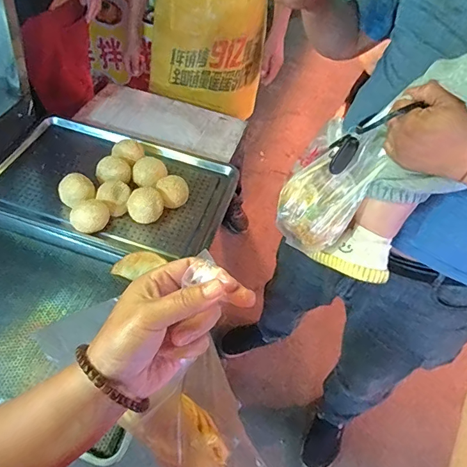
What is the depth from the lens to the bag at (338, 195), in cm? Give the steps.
Opposite edges: (381, 126), (305, 253)
Actual span across the view ~ 23.6 cm
Span in the image = sqrt((381 - 305)**2 + (253 - 126)**2) = 148 px
Focal length ~ 420 px
Depth = focal length * actual span / span in the image = 420 * 23.6 / 148 = 67.0 cm
